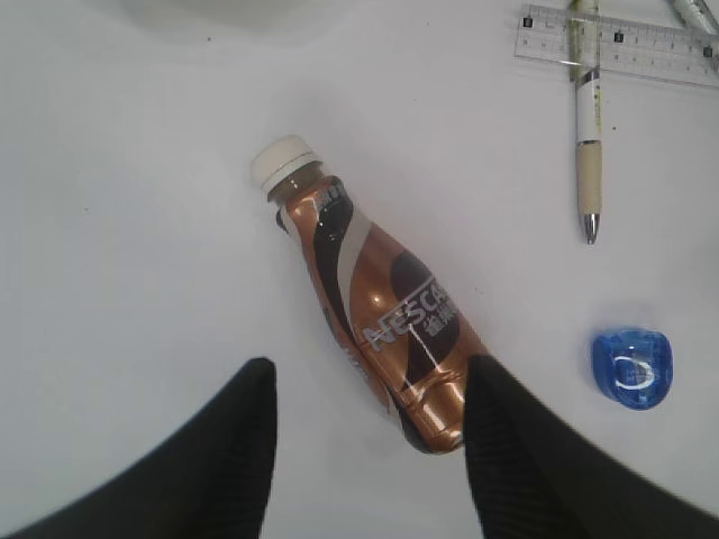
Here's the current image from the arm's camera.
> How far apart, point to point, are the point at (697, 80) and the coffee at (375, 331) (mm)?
Around 227 millimeters, point to point.
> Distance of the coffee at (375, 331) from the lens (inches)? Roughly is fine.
That's 10 inches.
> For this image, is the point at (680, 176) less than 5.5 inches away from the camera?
No.
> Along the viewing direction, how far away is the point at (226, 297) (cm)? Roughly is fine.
Close to 30 centimeters.
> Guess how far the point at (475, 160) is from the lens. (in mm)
Around 302 millimeters.
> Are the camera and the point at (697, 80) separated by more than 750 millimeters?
No.
